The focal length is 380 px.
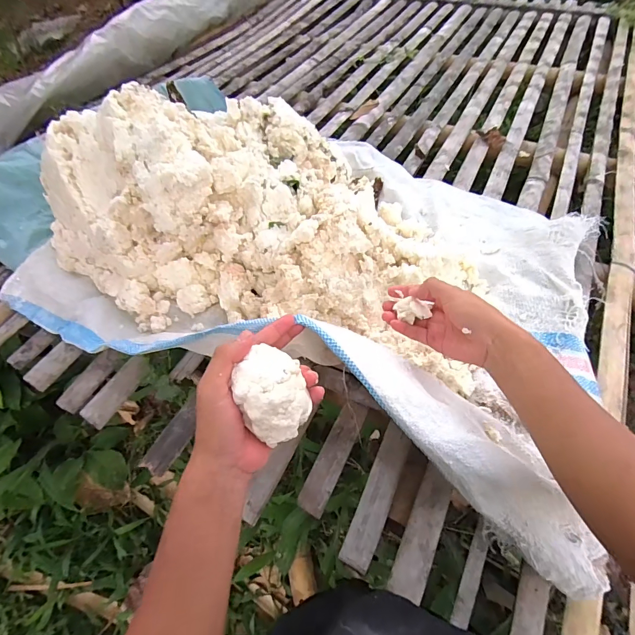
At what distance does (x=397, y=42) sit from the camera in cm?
123.9

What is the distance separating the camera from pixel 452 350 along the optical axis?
1.500ft

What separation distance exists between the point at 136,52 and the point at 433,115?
0.889 meters

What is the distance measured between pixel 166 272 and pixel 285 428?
0.405 metres

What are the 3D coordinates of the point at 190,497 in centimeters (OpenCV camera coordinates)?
(-10.4, 14.8, 31.5)

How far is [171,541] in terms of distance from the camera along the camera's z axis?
310 millimetres

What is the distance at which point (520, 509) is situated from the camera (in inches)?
16.10

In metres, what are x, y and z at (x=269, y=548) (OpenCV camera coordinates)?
(-0.147, 0.706, 1.173)

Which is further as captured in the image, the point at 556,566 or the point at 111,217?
the point at 111,217

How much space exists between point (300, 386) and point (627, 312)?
0.567 meters

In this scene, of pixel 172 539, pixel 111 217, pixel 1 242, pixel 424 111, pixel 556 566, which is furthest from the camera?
pixel 424 111

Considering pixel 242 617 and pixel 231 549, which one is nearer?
pixel 231 549

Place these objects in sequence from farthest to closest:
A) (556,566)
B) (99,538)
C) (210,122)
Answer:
(99,538)
(210,122)
(556,566)

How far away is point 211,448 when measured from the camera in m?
0.316

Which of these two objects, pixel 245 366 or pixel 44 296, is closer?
pixel 245 366

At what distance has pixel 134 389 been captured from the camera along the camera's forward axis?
59.1 centimetres

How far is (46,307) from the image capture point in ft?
2.195

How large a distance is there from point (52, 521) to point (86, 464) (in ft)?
0.618

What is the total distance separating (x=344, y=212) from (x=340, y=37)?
3.598ft

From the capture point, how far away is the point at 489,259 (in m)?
0.688

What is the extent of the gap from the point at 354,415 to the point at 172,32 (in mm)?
1341

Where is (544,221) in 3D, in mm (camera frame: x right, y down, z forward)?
(409, -173, 692)

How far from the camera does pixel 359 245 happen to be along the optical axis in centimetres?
57.1
